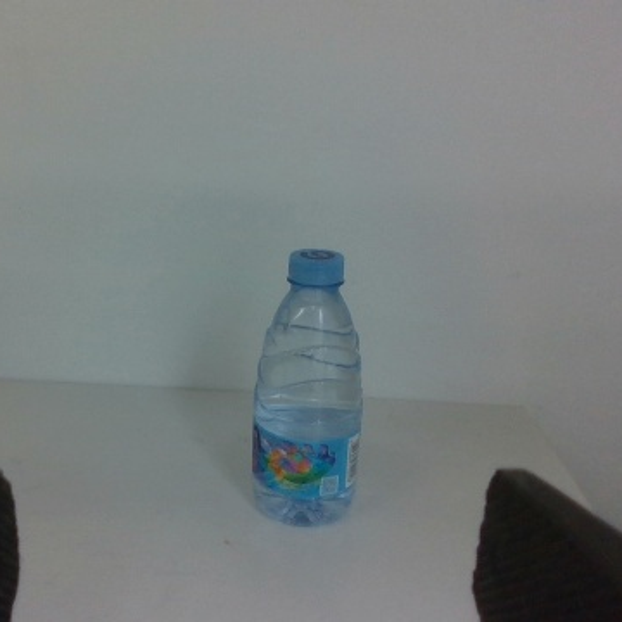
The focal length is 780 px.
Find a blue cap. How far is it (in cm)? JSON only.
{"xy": [313, 261], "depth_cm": 43.9}
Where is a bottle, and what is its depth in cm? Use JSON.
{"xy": [306, 431], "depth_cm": 46.0}
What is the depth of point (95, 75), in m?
0.602
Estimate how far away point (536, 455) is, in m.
0.585
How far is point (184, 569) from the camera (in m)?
0.444
